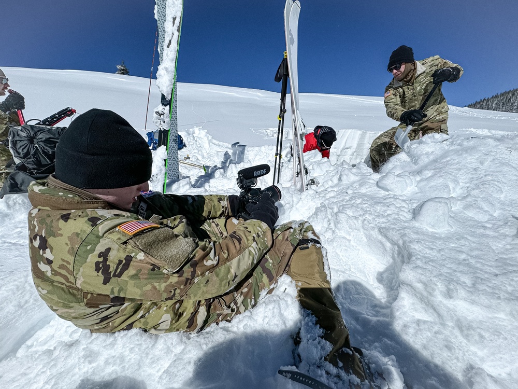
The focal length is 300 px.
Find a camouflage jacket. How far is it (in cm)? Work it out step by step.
Pixel: (132, 256)
Edge pixels: (30, 252), (258, 259)
Apparent size = sqrt((258 - 30)^2 + (259 - 252)^2) = 228 px
True size ≈ 69.4 cm
Distance = focal length * true size / apparent size = 300 * 69.4 / 228 = 91.3 cm
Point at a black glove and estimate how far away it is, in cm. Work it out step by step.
Pixel: (264, 210)
Edge pixels: (248, 203), (276, 221)
Apparent size = sqrt((276 - 248)^2 + (221 - 203)^2) = 33 px
True size ≈ 15.5 cm
Distance = focal length * true size / apparent size = 300 * 15.5 / 33 = 140.9 cm
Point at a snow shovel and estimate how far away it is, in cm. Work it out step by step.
Pixel: (404, 135)
Edge pixels: (398, 145), (437, 83)
Apparent size = sqrt((437 - 398)^2 + (145 - 83)^2) = 73 px
True size ≈ 62.5 cm
Distance = focal length * true size / apparent size = 300 * 62.5 / 73 = 256.8 cm
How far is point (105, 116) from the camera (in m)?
0.998
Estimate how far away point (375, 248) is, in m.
1.527
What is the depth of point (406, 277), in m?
1.229
